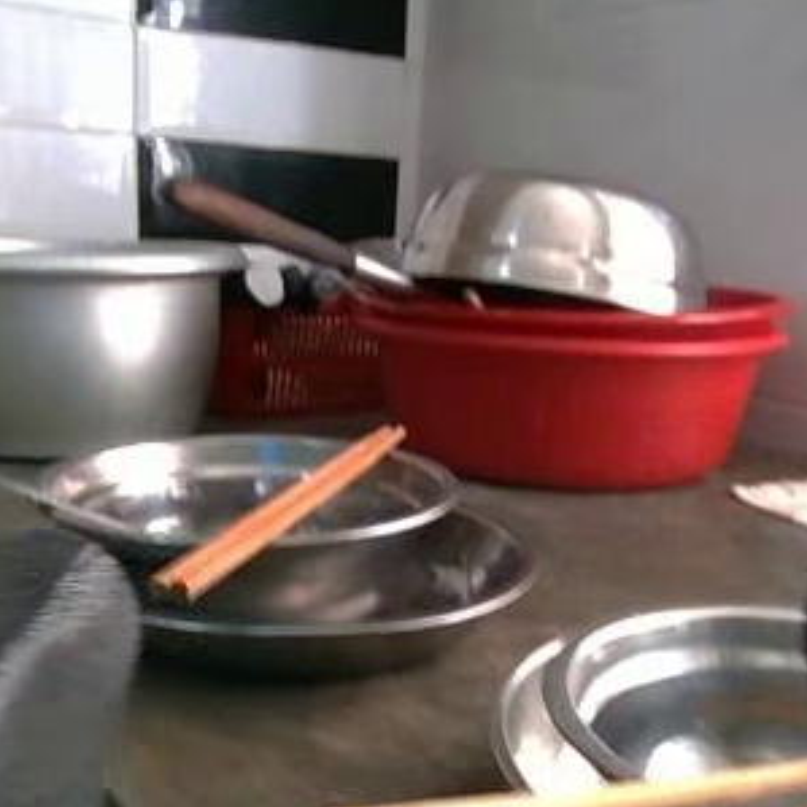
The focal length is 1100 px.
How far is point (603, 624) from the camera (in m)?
0.300
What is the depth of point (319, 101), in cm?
105.3
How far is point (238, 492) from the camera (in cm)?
47.1
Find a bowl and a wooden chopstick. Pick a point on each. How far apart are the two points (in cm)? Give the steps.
Bowl: pixel (376, 614), depth ~ 37.0 cm
Wooden chopstick: pixel (184, 578), depth ~ 29.0 cm
Difference in the image plane ~ 5.4 cm
Depth difference = 37.0 - 29.0 = 8.0 cm
Total distance = sqrt(difference in the image plane**2 + depth difference**2) = sqrt(5.4**2 + 8.0**2) = 9.7 cm
